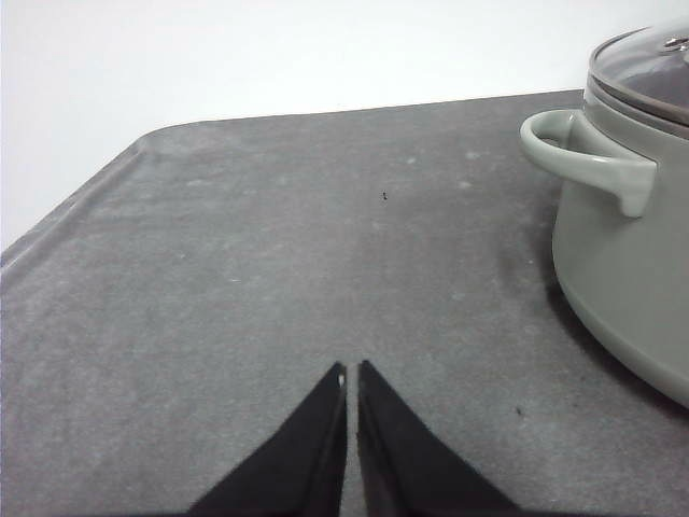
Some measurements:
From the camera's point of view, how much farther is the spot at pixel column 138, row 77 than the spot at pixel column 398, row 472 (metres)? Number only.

0.628

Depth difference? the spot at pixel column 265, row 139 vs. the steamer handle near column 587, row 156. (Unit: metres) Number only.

0.454

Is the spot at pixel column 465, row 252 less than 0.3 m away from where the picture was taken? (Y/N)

N

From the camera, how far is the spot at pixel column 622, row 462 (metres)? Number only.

0.222

